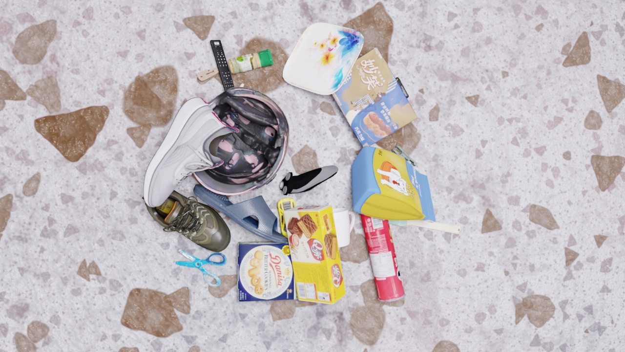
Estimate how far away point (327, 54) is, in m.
1.126
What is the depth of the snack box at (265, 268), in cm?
112.8
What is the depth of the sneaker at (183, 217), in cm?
106.1
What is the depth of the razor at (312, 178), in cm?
114.7
